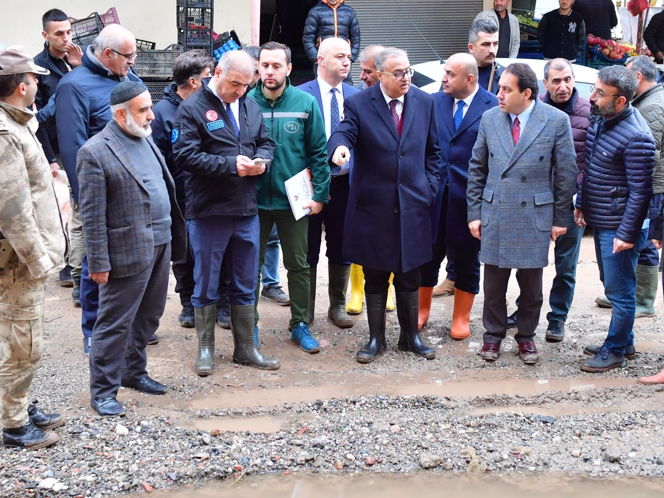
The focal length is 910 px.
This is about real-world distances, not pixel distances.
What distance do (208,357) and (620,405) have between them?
2.43m

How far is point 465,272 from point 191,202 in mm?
1937

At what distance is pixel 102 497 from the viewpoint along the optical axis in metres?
4.26

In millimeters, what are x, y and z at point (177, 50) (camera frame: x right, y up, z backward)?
(-1769, 2280, -10295)

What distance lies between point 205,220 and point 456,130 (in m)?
1.84

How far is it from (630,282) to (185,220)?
2844 millimetres

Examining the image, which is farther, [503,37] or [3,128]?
[503,37]

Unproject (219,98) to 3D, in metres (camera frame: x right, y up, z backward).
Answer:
(-0.66, 0.89, -5.31)

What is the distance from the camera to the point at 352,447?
15.3 feet

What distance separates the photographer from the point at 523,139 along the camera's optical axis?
5.51m

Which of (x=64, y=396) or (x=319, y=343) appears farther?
(x=319, y=343)

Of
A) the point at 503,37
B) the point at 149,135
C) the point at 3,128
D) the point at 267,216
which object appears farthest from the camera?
the point at 503,37

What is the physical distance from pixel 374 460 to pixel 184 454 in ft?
3.09

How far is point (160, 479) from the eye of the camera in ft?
14.4

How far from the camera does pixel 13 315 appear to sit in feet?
13.9

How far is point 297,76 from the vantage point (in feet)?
44.8

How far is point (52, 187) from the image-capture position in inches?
170

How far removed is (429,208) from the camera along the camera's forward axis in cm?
571

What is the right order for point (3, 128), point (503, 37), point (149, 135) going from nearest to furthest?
1. point (3, 128)
2. point (149, 135)
3. point (503, 37)

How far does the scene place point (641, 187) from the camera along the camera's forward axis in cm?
548

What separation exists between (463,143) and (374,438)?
222 centimetres

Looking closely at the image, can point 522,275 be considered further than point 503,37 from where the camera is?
No

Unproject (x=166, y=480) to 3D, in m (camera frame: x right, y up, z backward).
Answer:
(-0.79, -1.10, -4.38)
